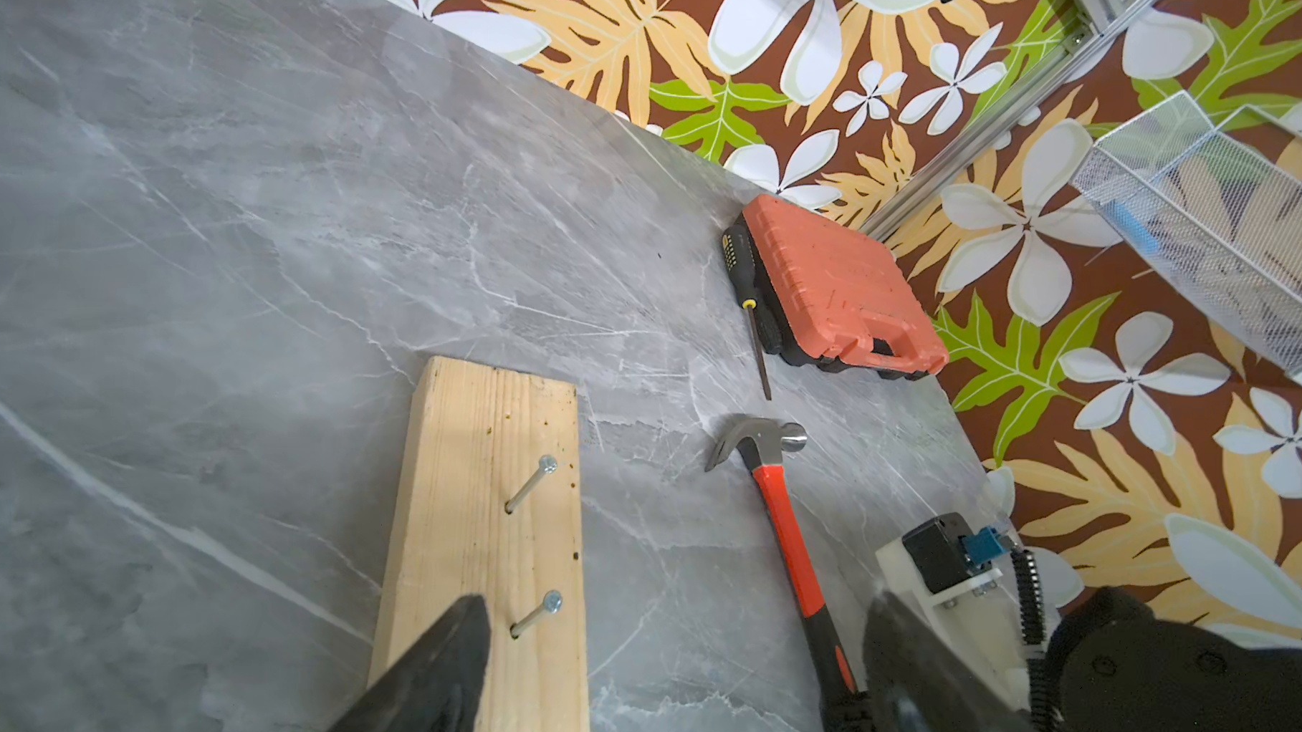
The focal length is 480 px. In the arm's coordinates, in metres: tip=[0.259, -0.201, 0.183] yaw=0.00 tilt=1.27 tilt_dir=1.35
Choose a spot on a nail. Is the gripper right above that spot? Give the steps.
Nail: pixel (550, 605)
Going straight down, the gripper lands at: (438, 724)
Error right in the picture ≈ 0.011 m
Error up in the picture ≈ 0.027 m
Picture right, in the arm's axes = (cos(yaw), sin(yaw)) = (cos(0.00), sin(0.00)) = (1.000, 0.000)
Picture up, in the arm's axes = (-sin(yaw), cos(yaw)) = (0.000, 1.000)
Move = error right × picture right + error up × picture up = 0.011 × (1.000, 0.000) + 0.027 × (0.000, 1.000) = (0.011, 0.027) m
Target = tip + move = (0.259, -0.201) + (0.011, 0.027) = (0.270, -0.174) m
Distance to move = √(0.011² + 0.027²) = 0.029 m
Lined up (within 0.02 m)? 0.029 ≥ 0.02, so no
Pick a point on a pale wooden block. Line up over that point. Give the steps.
Pale wooden block: pixel (488, 417)
Going straight down, the gripper lands at: (438, 724)
Error right in the picture ≈ -0.022 m (measured parallel to the ground, though from here the point appears right of the landing spot)
Error up in the picture ≈ 0.111 m
Picture right, in the arm's axes = (cos(yaw), sin(yaw)) = (cos(0.00), sin(0.00)) = (1.000, 0.000)
Picture up, in the arm's axes = (-sin(yaw), cos(yaw)) = (0.000, 1.000)
Move = error right × picture right + error up × picture up = -0.022 × (1.000, 0.000) + 0.111 × (0.000, 1.000) = (-0.022, 0.111) m
Target = tip + move = (0.259, -0.201) + (-0.022, 0.111) = (0.237, -0.090) m
Distance to move = √((-0.022)² + 0.111²) = 0.113 m
Lined up to begin with (within 0.02 m)? 0.113 ≥ 0.02, so no
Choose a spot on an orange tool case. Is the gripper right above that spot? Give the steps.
Orange tool case: pixel (837, 313)
Going straight down, the gripper lands at: (438, 724)
Error right in the picture ≈ 0.269 m
Error up in the picture ≈ 0.326 m
Picture right, in the arm's axes = (cos(yaw), sin(yaw)) = (cos(0.00), sin(0.00)) = (1.000, 0.000)
Picture up, in the arm's axes = (-sin(yaw), cos(yaw)) = (0.000, 1.000)
Move = error right × picture right + error up × picture up = 0.269 × (1.000, 0.000) + 0.326 × (0.000, 1.000) = (0.269, 0.326) m
Target = tip + move = (0.259, -0.201) + (0.269, 0.326) = (0.528, 0.125) m
Distance to move = √(0.269² + 0.326²) = 0.423 m
Lined up (within 0.02 m)? 0.423 ≥ 0.02, so no
